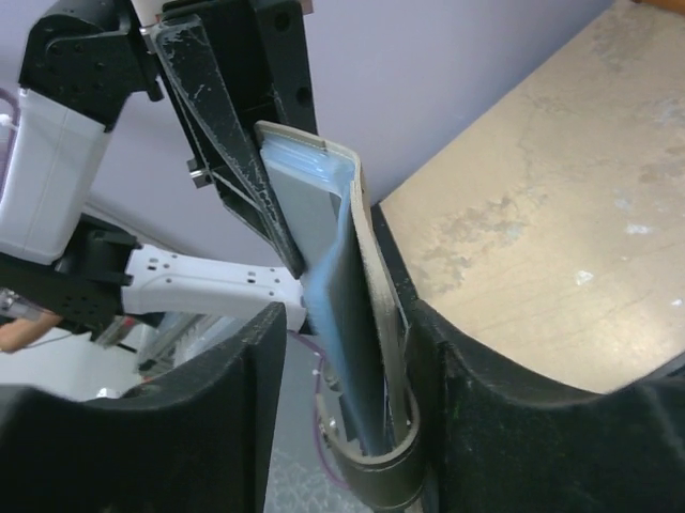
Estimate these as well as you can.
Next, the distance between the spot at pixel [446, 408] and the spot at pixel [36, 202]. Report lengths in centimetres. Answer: 37.3cm
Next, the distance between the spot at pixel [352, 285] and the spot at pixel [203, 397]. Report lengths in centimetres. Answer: 5.1cm
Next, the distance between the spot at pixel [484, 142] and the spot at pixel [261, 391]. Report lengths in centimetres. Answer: 61.5cm
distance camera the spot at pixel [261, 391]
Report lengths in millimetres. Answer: 105mm
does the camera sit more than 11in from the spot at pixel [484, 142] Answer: yes
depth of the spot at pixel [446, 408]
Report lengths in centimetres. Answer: 8.9cm
